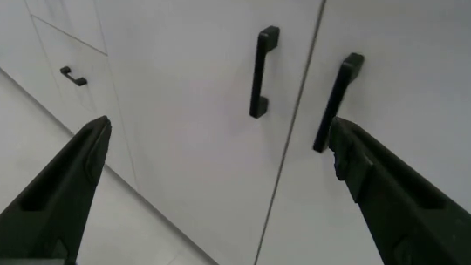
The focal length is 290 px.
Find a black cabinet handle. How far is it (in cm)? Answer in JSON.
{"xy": [351, 65], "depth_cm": 21.3}
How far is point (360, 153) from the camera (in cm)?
9.7
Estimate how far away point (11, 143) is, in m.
1.10
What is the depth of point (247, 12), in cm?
28.6
